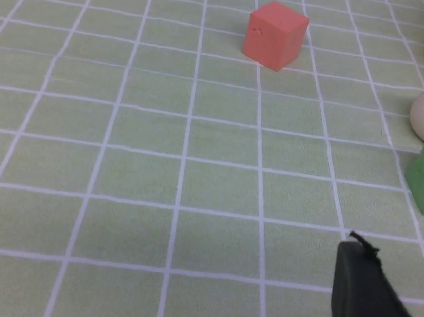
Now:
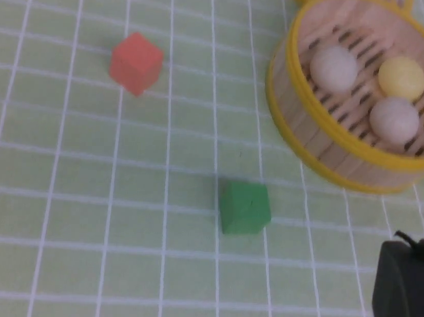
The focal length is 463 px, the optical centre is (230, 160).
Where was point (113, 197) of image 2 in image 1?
[262, 165]
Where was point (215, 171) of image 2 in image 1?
[390, 146]
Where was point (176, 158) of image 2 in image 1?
[336, 130]
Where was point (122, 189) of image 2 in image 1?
[273, 157]
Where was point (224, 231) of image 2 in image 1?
[423, 212]
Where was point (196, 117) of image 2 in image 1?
[351, 92]
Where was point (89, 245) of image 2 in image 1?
[238, 215]
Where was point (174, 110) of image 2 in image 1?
[322, 84]
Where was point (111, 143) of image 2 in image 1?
[252, 111]
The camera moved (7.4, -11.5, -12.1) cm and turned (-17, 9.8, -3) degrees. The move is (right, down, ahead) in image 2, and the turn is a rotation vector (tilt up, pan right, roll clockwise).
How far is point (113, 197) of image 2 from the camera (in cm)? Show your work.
In image 1: (262, 165)
Lens distortion: small
Corrected for the turn = (262, 165) rotated by (17, -9.8, 3) degrees = (185, 23)
Disparity in y = 23 - 197 = -174 px
Pixels from centre = 23 - 160 = -137 px
Depth = (focal length × move down - pixels from centre × move ahead) / disparity = (463 × (-11.5) - (-137) × (-12.1)) / (-174) = (-5324.5 - 1657.7) / (-174) = -6982.2 / (-174) = 40.1 cm
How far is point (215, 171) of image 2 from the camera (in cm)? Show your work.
In image 1: (390, 146)
Lens distortion: small
Corrected for the turn = (390, 146) rotated by (17, -9.8, 3) degrees = (315, 13)
Disparity in y = 13 - 171 = -158 px
Pixels from centre = 13 - 160 = -147 px
Depth = (focal length × move down - pixels from centre × move ahead) / disparity = (463 × (-11.5) - (-147) × (-12.1)) / (-158) = (-5324.5 - 1778.7) / (-158) = -7103.2 / (-158) = 45.0 cm
